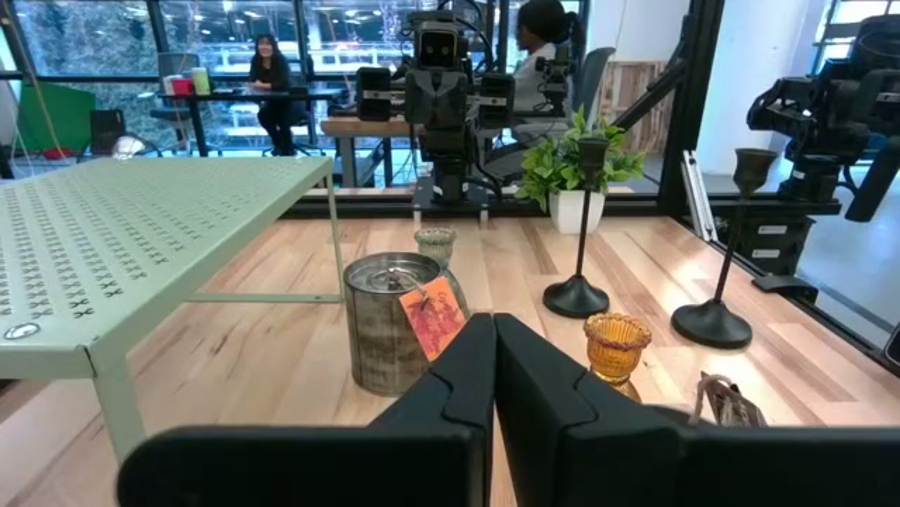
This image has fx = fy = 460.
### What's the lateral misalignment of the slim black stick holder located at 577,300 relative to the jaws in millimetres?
Approximately 117 millimeters to the right.

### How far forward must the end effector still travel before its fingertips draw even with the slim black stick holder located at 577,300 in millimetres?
Roughly 333 millimeters ahead of the tips.

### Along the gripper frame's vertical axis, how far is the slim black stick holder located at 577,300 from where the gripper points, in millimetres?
The gripper should go 147 millimeters down.

